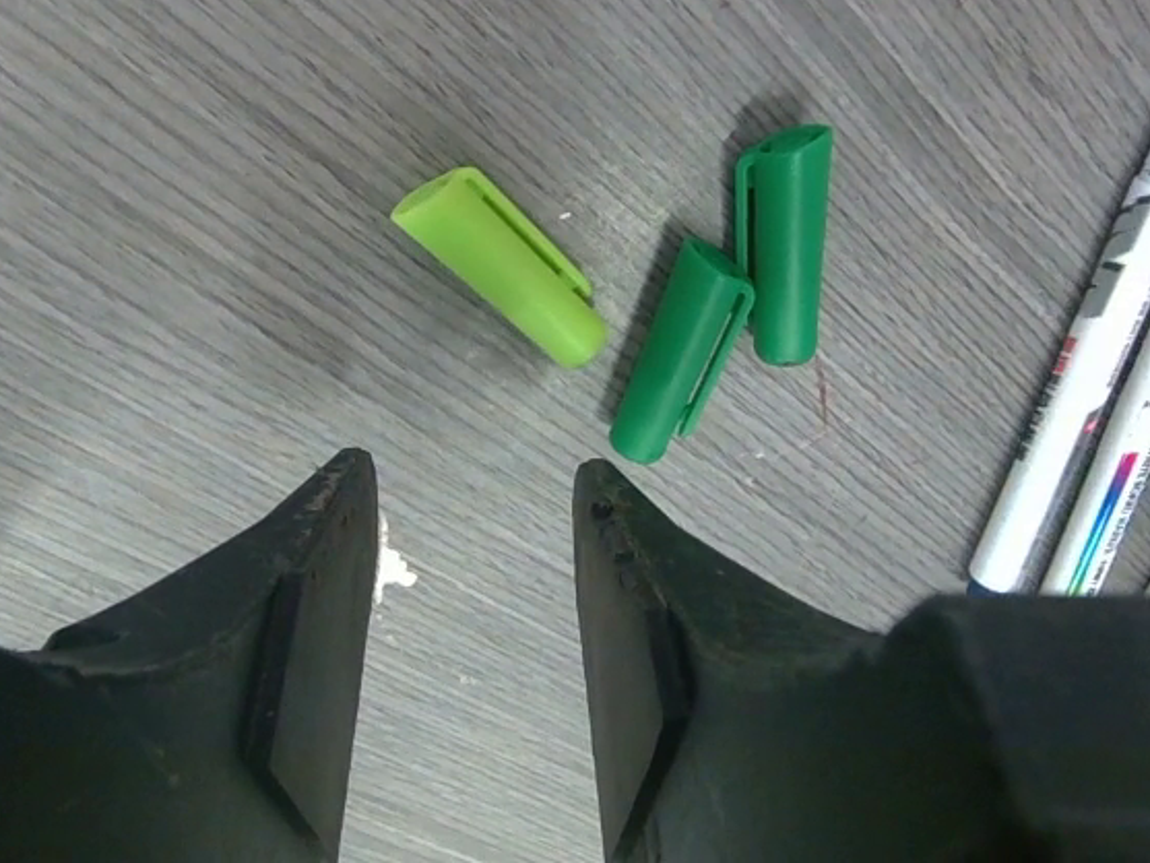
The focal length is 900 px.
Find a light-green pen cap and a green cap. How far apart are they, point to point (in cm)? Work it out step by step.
Light-green pen cap: at (457, 213), depth ≈ 13.7 cm
Green cap: at (707, 296), depth ≈ 15.0 cm
Offset in the image plane ≈ 4.3 cm
Depth offset = 15.0 − 13.7 = 1.3 cm
Distance = √(offset in the image plane² + depth offset²) = √(4.3² + 1.3²) = 4.5 cm
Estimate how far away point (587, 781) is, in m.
0.230
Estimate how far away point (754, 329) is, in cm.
15.9
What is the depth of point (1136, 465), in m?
0.186
